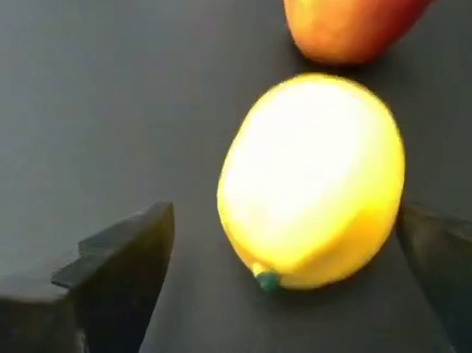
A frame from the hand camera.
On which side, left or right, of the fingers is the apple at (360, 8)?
right
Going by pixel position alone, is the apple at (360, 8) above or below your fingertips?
above
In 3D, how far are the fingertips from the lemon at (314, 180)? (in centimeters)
2.5
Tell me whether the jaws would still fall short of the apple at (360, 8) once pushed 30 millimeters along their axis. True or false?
true
